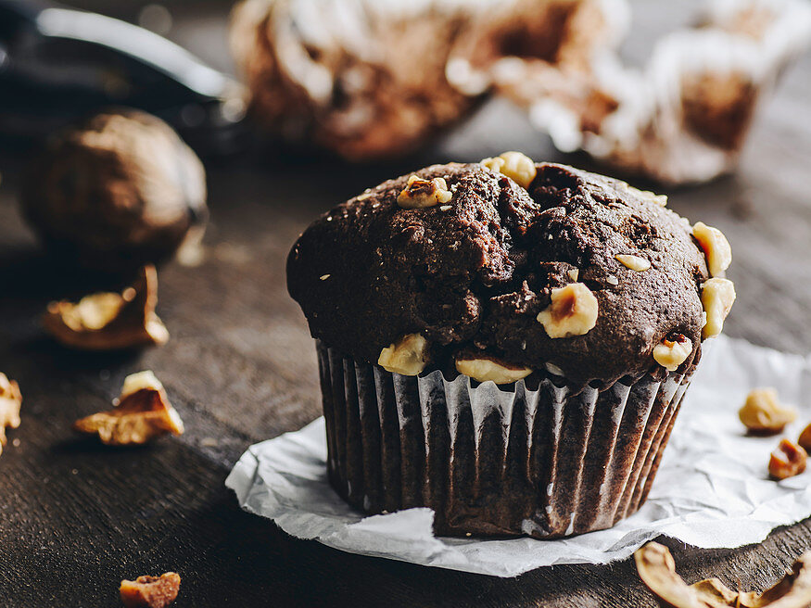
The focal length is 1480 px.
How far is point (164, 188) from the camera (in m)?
0.35
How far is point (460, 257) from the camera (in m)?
0.25
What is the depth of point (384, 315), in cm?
24.9
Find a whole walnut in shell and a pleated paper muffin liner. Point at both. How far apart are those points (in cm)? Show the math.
Whole walnut in shell: pixel (116, 192), depth ≈ 34.4 cm
Pleated paper muffin liner: pixel (494, 447), depth ≈ 25.6 cm
Gap across the image ≈ 9.3 cm
Depth gap = 34.4 − 25.6 = 8.8 cm
Total distance = √(gap across the image² + depth gap²) = √(9.3² + 8.8²) = 12.8 cm
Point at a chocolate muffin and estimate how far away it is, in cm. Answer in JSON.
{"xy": [504, 342], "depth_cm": 24.3}
